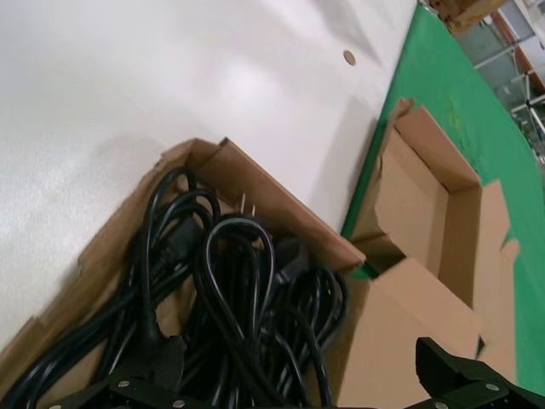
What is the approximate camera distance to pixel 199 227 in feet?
0.869

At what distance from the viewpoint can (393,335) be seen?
319 mm

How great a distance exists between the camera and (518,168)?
82.5 cm

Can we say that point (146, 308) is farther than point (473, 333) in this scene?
No

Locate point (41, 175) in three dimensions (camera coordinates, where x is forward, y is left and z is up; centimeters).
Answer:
(23.2, 16.3, 2.1)

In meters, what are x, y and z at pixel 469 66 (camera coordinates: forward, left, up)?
(0.830, -0.491, 0.351)

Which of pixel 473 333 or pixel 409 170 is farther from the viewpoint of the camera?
pixel 409 170

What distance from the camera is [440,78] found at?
0.697 m

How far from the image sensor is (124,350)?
212 mm

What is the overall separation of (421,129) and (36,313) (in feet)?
1.663

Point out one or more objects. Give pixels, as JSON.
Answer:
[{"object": "cords", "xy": [230, 298]}]

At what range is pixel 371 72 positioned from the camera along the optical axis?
1.788ft

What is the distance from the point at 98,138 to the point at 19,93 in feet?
0.191

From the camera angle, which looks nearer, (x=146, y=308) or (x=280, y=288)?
(x=146, y=308)

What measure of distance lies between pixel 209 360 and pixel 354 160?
1.040 feet

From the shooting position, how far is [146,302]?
219mm

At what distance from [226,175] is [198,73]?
0.128m

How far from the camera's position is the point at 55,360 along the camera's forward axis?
0.184 metres
